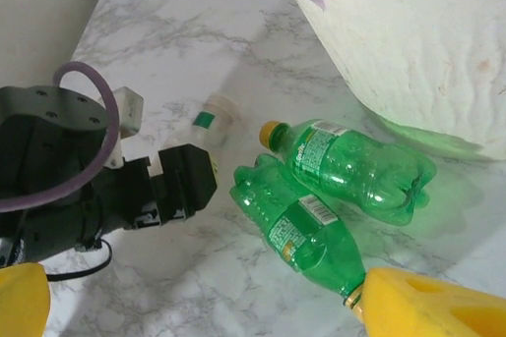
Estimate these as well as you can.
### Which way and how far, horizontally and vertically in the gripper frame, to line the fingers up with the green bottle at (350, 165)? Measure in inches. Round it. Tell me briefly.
It's 4 inches to the right and 3 inches down.

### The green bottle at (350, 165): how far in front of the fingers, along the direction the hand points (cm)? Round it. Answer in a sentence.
The axial distance from the jaws to the green bottle at (350, 165) is 20 centimeters.

